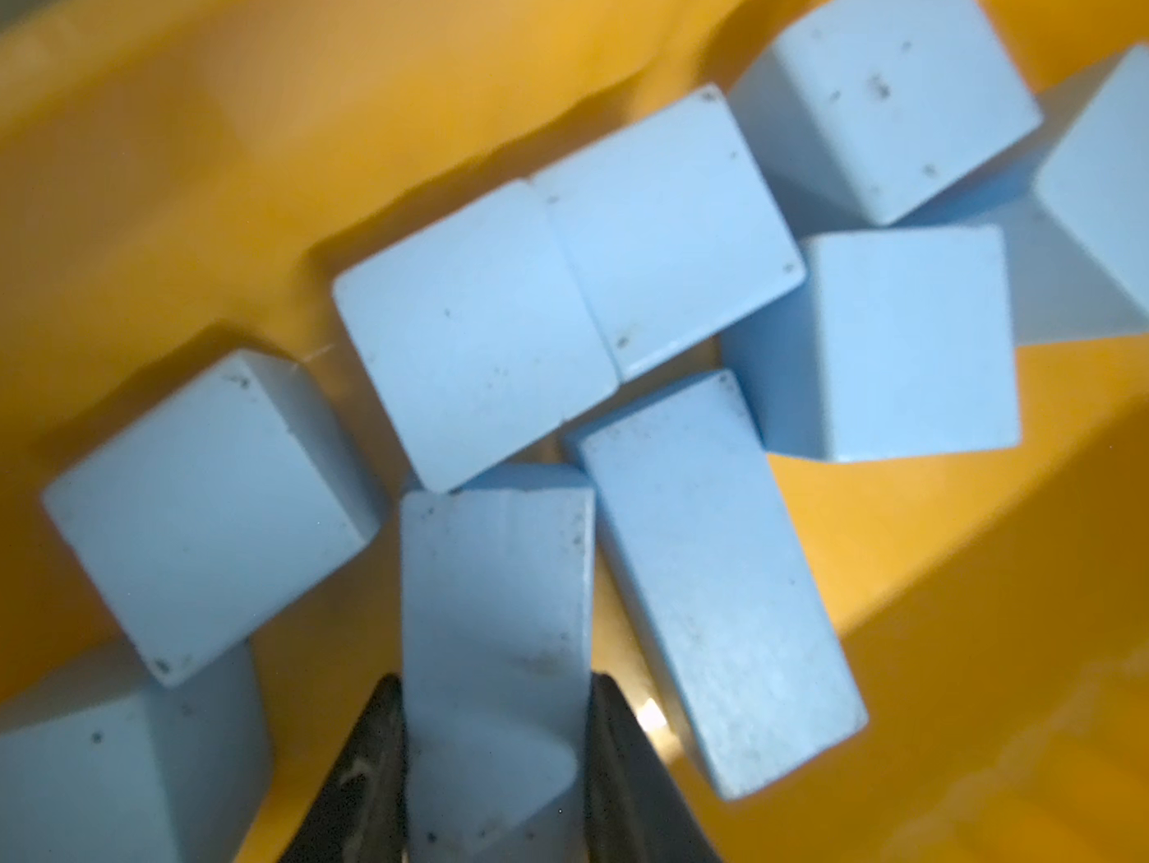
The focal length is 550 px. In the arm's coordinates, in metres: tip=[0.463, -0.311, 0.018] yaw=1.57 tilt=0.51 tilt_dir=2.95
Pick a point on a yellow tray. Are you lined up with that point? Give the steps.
Yellow tray: pixel (107, 202)
Spot straight below the gripper: (495, 685)
Gap right in the image: about -0.042 m
Gap up in the image: about 0.065 m
Image right, in the arm's axes = (cos(yaw), sin(yaw)) = (cos(1.57), sin(1.57)) = (0.001, 1.000)
Image up, in the arm's axes = (-sin(yaw), cos(yaw)) = (-1.000, 0.001)
Move = gap right * image right + gap up * image up = -0.042 * (0.001, 1.000) + 0.065 * (-1.000, 0.001) = (-0.065, -0.042) m
New position = tip + move = (0.463, -0.311) + (-0.065, -0.042) = (0.398, -0.353) m
Distance to move = sqrt((-0.065)^2 + (-0.042)^2) = 0.077 m
Lined up (within 0.02 m)? 0.077 >= 0.02, so no
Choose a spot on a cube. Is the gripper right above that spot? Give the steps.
Cube: pixel (228, 501)
Spot straight below the gripper: (495, 685)
Gap right in the image: about -0.036 m
Gap up in the image: about 0.035 m
Image right, in the arm's axes = (cos(yaw), sin(yaw)) = (cos(1.57), sin(1.57)) = (0.001, 1.000)
Image up, in the arm's axes = (-sin(yaw), cos(yaw)) = (-1.000, 0.001)
Move = gap right * image right + gap up * image up = -0.036 * (0.001, 1.000) + 0.035 * (-1.000, 0.001) = (-0.035, -0.036) m
New position = tip + move = (0.463, -0.311) + (-0.035, -0.036) = (0.428, -0.347) m
Distance to move = sqrt((-0.035)^2 + (-0.036)^2) = 0.050 m
Lined up (within 0.02 m)? 0.050 >= 0.02, so no
